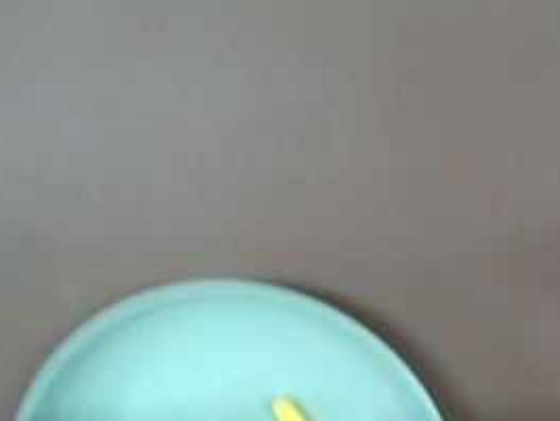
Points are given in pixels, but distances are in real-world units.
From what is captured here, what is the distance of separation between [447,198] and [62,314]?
0.18 m

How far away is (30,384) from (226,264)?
0.11 meters

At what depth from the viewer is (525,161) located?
343 mm

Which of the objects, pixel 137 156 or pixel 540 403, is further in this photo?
pixel 137 156

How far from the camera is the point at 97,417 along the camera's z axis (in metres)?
0.38

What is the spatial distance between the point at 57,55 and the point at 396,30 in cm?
14.5

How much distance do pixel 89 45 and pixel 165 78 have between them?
1.37 inches

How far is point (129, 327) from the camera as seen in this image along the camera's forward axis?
0.36 meters

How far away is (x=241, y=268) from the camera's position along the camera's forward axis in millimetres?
369

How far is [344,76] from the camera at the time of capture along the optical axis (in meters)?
0.36

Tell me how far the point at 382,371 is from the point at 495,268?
0.07m

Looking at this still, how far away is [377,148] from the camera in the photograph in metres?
0.35

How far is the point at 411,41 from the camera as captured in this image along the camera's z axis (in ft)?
1.15

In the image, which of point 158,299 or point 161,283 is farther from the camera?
point 161,283

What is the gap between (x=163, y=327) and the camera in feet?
1.20

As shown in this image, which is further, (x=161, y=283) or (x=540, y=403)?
(x=161, y=283)

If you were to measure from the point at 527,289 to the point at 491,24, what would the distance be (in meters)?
0.11

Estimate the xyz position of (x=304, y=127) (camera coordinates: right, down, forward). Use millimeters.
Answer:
(11, -35, 360)

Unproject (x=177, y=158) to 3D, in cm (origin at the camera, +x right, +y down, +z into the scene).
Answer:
(-4.3, -2.1, 37.1)

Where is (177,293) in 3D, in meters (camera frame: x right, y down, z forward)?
(-0.041, 0.035, 0.346)

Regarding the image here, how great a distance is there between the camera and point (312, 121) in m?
0.36
